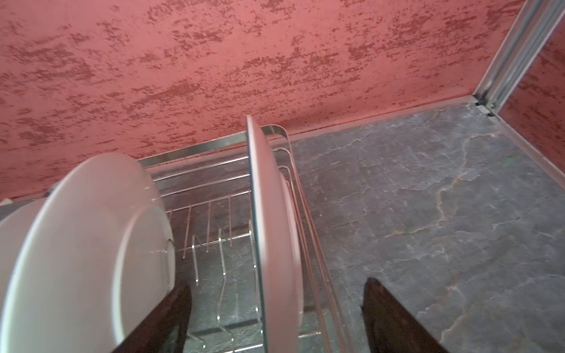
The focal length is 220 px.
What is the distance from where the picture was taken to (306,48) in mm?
312

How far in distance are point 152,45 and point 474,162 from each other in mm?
461

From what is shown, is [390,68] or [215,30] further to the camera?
[390,68]

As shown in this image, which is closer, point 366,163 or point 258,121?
point 366,163

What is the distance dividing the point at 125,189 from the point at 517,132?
0.581 meters

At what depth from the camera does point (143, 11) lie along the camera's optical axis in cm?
24.8

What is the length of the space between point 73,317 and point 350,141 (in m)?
0.369

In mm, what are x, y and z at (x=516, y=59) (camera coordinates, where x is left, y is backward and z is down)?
(-365, -359, -173)

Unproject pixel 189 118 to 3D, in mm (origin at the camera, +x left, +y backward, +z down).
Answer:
(157, -371, -92)

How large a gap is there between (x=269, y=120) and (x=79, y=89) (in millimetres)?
284

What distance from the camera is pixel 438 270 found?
262mm

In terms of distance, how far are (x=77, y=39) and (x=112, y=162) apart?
0.208 meters

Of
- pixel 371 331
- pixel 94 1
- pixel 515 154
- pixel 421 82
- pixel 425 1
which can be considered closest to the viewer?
pixel 371 331

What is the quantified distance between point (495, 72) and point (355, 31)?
270 millimetres

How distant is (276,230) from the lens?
0.105 metres

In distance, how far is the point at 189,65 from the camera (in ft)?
0.996

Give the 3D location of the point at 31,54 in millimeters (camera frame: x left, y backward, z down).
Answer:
(314, -262, -143)

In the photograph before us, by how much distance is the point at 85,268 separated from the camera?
12.4cm

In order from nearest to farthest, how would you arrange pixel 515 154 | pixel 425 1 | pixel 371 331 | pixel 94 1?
pixel 371 331, pixel 94 1, pixel 425 1, pixel 515 154

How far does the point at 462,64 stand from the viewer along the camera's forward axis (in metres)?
0.379

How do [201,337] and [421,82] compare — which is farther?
[421,82]

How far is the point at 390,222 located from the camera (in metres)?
0.298

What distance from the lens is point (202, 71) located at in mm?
312
